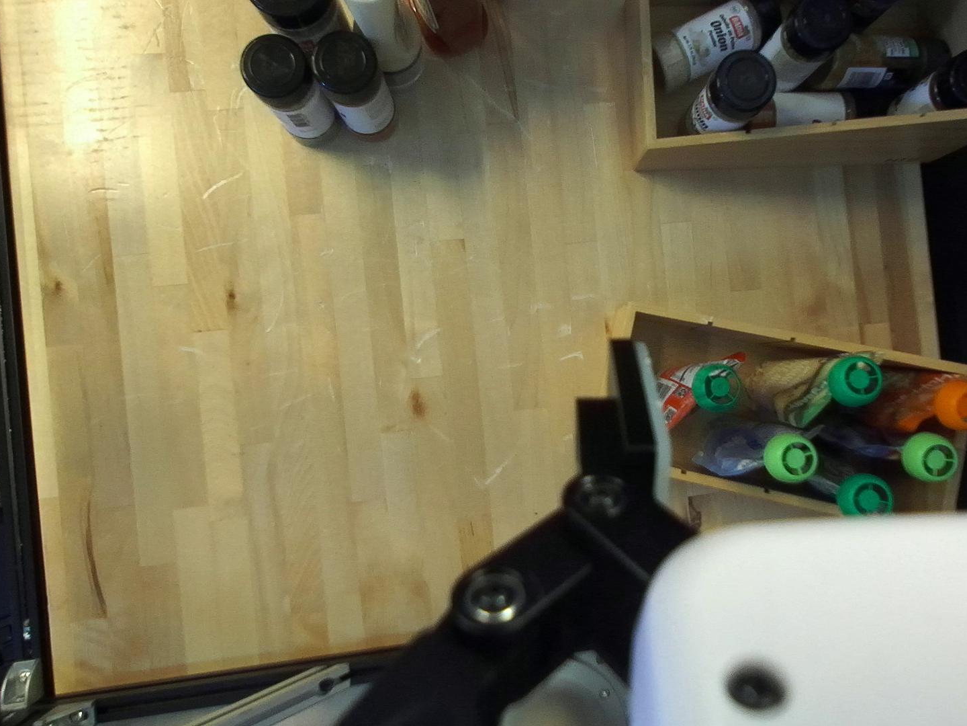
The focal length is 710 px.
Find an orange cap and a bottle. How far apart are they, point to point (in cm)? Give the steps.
Orange cap: at (963, 402), depth ≈ 45.0 cm
Bottle: at (273, 69), depth ≈ 47.8 cm
Gap across the image ≈ 50.4 cm
Depth gap = 47.8 - 45.0 = 2.8 cm
Total distance = √(gap across the image² + depth gap²) = √(50.4² + 2.8²) = 50.5 cm
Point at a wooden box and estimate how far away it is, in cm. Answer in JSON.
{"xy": [931, 130], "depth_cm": 53.0}
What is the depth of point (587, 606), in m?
0.112
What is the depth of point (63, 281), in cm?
56.8
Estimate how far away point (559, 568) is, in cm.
10.8
